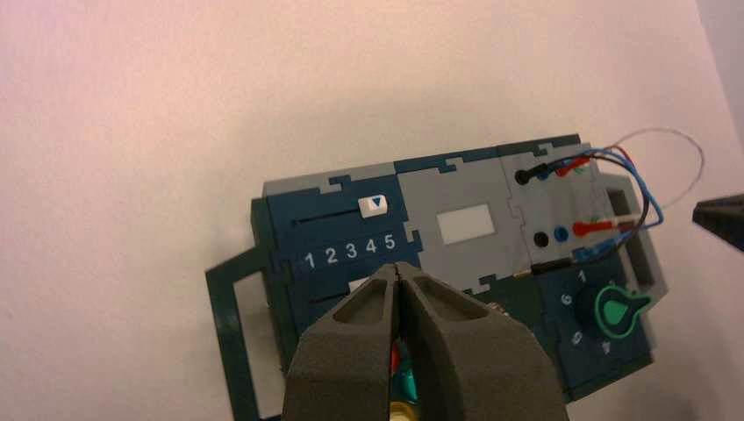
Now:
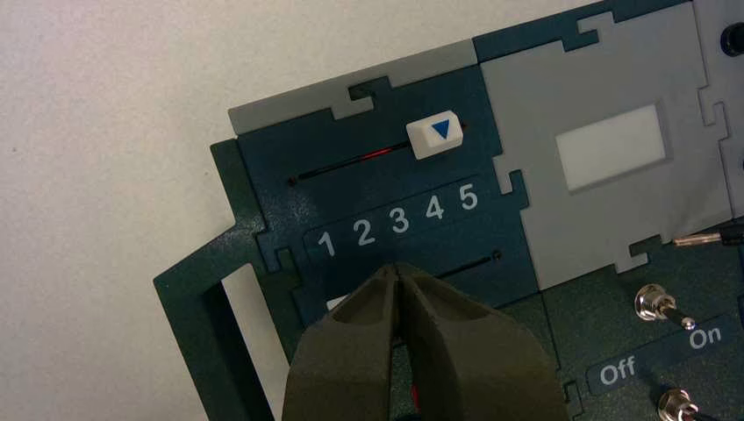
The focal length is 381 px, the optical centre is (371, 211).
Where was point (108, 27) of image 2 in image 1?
[169, 132]
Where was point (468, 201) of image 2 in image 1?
[390, 244]
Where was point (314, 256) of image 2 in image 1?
[302, 266]
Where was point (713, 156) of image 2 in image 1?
[518, 233]
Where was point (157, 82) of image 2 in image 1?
[194, 167]
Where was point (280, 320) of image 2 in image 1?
[277, 304]
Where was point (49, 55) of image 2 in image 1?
[126, 144]
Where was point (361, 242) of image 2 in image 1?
[330, 261]
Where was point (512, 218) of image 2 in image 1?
[413, 256]
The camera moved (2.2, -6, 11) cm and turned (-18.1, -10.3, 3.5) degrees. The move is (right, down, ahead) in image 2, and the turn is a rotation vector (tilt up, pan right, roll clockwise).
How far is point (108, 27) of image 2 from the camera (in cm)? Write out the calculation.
Match in image 1: (169, 132)
Lens distortion: small
Without the rotation = (169, 132) rotated by (18.1, 10.3, -3.5) degrees = (225, 17)
Shift in x = 225 - 108 = 117 px
Pixels from centre = 225 - 371 = -146 px
Depth = (focal length × move right - pixels from centre × move ahead) / shift = (381 × 2.2 - (-146) × 11) / 117 = (838.2 - (-1606)) / 117 = 2444.2 / 117 = 20.9 cm
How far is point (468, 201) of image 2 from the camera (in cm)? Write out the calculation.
Match in image 1: (390, 244)
Lens distortion: small
Without the rotation = (390, 244) rotated by (18.1, 10.3, -3.5) degrees = (460, 117)
Shift in y = 117 - 201 = -84 px
Pixels from centre = 117 - 211 = -94 px
Depth = (focal length × move down - pixels from centre × move ahead) / shift = (381 × (-6) - (-94) × 11) / (-84) = (-2286 - (-1034)) / (-84) = -1252 / (-84) = 14.9 cm
